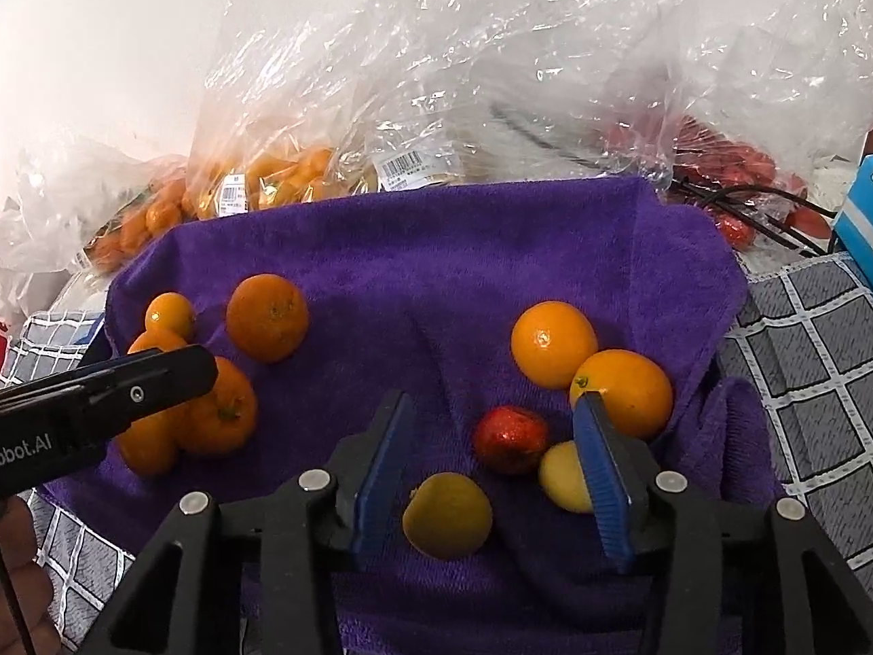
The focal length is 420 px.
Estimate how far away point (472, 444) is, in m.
0.135
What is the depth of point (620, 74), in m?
0.177
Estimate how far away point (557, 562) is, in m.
0.109
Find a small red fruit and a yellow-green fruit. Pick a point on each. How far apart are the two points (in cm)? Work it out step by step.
Small red fruit: pixel (510, 438), depth ~ 12.7 cm
Yellow-green fruit: pixel (448, 514), depth ~ 10.8 cm
Gap across the image ~ 2.5 cm
Depth gap = 12.7 - 10.8 = 1.9 cm
Straight-line distance = sqrt(gap across the image**2 + depth gap**2) = sqrt(2.5**2 + 1.9**2) = 3.1 cm
